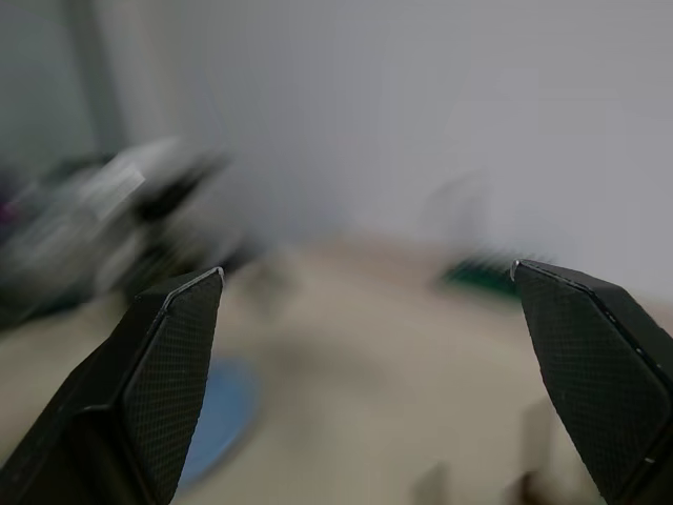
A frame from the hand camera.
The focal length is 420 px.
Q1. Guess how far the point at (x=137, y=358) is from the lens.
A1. 2.4 inches.

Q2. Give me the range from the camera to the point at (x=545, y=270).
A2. 3.5 inches.

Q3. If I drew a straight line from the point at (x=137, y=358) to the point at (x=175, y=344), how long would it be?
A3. 0.4 inches.

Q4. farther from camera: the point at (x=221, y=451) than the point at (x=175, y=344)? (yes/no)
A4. Yes.

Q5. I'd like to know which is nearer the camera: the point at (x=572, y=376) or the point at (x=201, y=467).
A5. The point at (x=572, y=376).

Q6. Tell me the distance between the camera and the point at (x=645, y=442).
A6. 2.4 inches.

